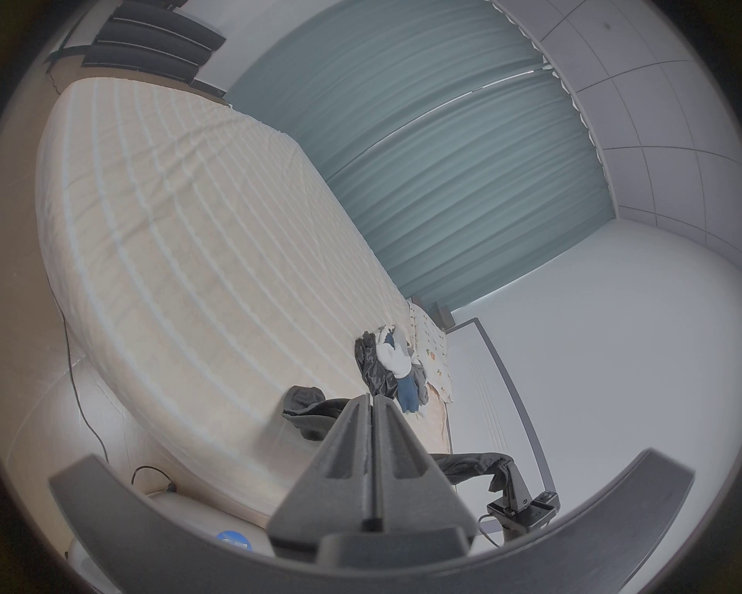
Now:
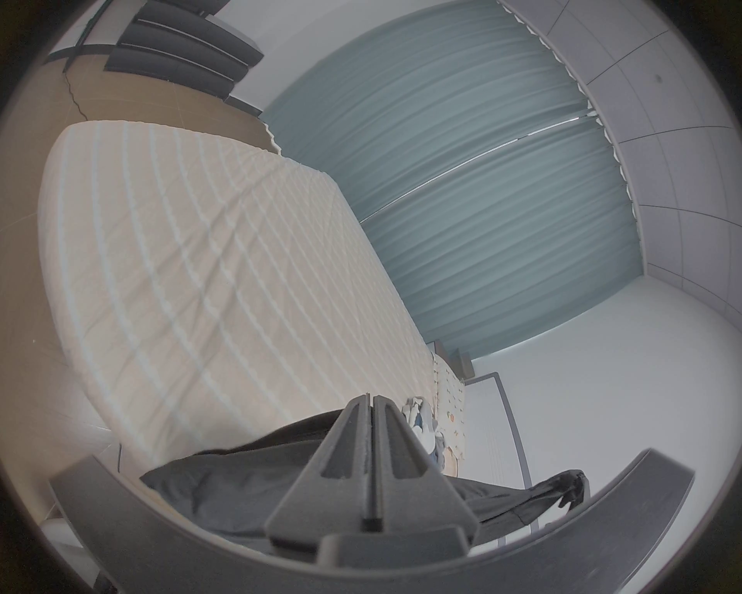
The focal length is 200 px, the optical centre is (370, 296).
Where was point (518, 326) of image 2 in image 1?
[494, 272]
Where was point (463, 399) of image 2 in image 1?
[445, 345]
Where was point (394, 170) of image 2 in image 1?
[355, 129]
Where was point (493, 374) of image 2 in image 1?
[473, 320]
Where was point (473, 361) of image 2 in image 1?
[452, 312]
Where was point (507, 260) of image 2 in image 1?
[474, 206]
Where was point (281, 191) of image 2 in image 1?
[241, 135]
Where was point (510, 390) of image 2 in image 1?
[492, 331]
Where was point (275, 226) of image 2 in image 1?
[233, 155]
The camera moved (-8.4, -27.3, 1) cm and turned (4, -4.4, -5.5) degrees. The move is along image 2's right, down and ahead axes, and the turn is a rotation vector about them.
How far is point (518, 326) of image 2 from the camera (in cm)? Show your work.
Match in image 1: (494, 272)
Lens distortion: too large to triangulate
Estimated depth ≈ 164.9 cm
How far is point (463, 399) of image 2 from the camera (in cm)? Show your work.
Match in image 1: (445, 345)
Lens distortion: too large to triangulate
Estimated depth ≈ 144.3 cm
